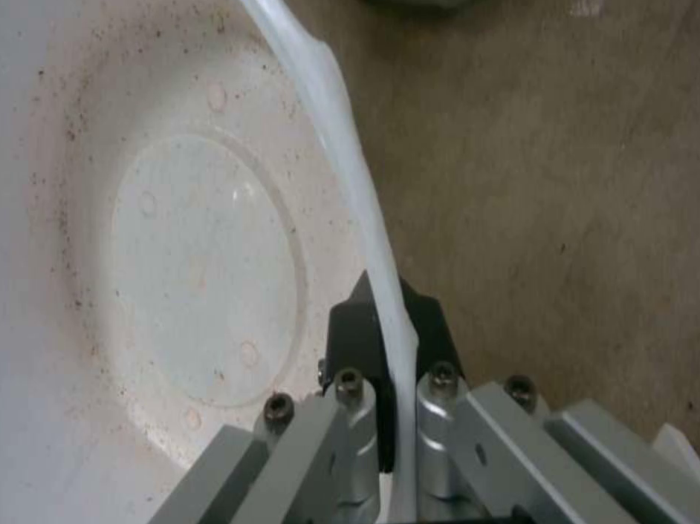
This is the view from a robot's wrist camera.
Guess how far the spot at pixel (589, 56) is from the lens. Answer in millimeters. 623mm
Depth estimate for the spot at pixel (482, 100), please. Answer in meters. 0.687m
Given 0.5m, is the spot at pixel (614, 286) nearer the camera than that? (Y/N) N
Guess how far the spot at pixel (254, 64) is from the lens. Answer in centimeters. 15.4cm
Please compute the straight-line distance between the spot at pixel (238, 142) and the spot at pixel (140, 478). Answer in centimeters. 14.7cm
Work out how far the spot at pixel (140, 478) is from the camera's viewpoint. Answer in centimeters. 19.4cm
